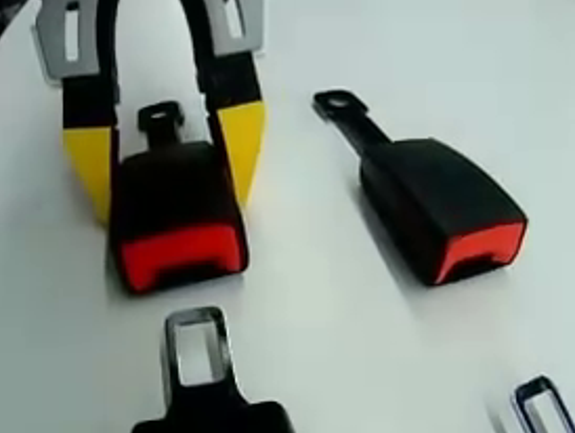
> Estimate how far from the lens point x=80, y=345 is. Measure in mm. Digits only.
151
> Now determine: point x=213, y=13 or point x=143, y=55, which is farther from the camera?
point x=143, y=55
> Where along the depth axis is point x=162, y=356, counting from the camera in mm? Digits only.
146
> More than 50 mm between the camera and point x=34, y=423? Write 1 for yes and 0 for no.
1
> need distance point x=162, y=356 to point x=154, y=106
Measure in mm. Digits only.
177
